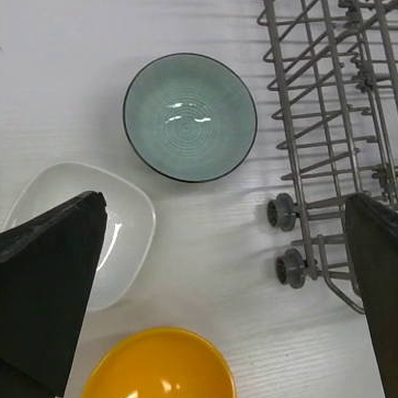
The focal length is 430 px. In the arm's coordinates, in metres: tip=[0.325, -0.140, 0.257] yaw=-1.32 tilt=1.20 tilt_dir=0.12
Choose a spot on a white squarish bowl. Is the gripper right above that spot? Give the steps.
White squarish bowl: pixel (124, 219)
Going straight down, the gripper lands at: (149, 251)
Gap right in the picture ≈ -0.024 m
Gap up in the picture ≈ 0.025 m
Picture right, in the arm's axes = (cos(yaw), sin(yaw)) = (cos(-1.32), sin(-1.32)) = (0.248, -0.969)
Picture up, in the arm's axes = (-sin(yaw), cos(yaw)) = (0.969, 0.248)
Move = gap right × picture right + gap up × picture up = -0.024 × (0.248, -0.969) + 0.025 × (0.969, 0.248) = (0.018, 0.029) m
New position = tip + move = (0.325, -0.140) + (0.018, 0.029) = (0.343, -0.111) m
Distance to move = √(0.018² + 0.029²) = 0.034 m
Lined up (within 0.02 m)? 0.034 ≥ 0.02, so no
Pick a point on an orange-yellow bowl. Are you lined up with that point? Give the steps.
Orange-yellow bowl: pixel (159, 384)
Going straight down, the gripper lands at: (149, 251)
Gap right in the picture ≈ 0.011 m
Gap up in the picture ≈ -0.103 m
Picture right, in the arm's axes = (cos(yaw), sin(yaw)) = (cos(-1.32), sin(-1.32)) = (0.248, -0.969)
Picture up, in the arm's axes = (-sin(yaw), cos(yaw)) = (0.969, 0.248)
Move = gap right × picture right + gap up × picture up = 0.011 × (0.248, -0.969) + (-0.103) × (0.969, 0.248) = (-0.097, -0.036) m
New position = tip + move = (0.325, -0.140) + (-0.097, -0.036) = (0.228, -0.176) m
Distance to move = √((-0.097)² + (-0.036)²) = 0.103 m
Lined up (within 0.02 m)? 0.103 ≥ 0.02, so no
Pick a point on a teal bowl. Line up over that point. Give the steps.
Teal bowl: pixel (189, 116)
Going straight down, the gripper lands at: (149, 251)
Gap right in the picture ≈ 0.025 m
Gap up in the picture ≈ 0.117 m
Picture right, in the arm's axes = (cos(yaw), sin(yaw)) = (cos(-1.32), sin(-1.32)) = (0.248, -0.969)
Picture up, in the arm's axes = (-sin(yaw), cos(yaw)) = (0.969, 0.248)
Move = gap right × picture right + gap up × picture up = 0.025 × (0.248, -0.969) + 0.117 × (0.969, 0.248) = (0.120, 0.005) m
New position = tip + move = (0.325, -0.140) + (0.120, 0.005) = (0.445, -0.135) m
Distance to move = √(0.120² + 0.005²) = 0.120 m
Lined up before moving (within 0.02 m)? 0.120 ≥ 0.02, so no
